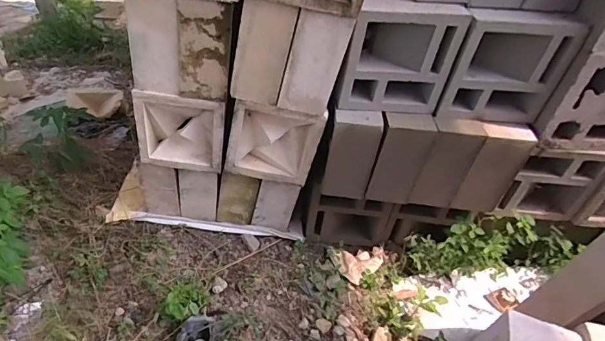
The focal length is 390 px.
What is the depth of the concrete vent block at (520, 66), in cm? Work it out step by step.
Edge pixels: (437, 115), (587, 26)
True span ≈ 33.2 cm
Span in pixels = √((587 − 437)² + (115 − 26)²) = 174 px
Distance from the camera = focal length × true span ÷ span in pixels = 390 × 33.2 ÷ 174 = 74.4 cm
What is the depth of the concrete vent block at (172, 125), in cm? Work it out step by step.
Edge pixels: (136, 130), (223, 130)
True span ≈ 20.2 cm
Span in pixels = 223 − 136 = 87 px
Distance from the camera = focal length × true span ÷ span in pixels = 390 × 20.2 ÷ 87 = 90.6 cm
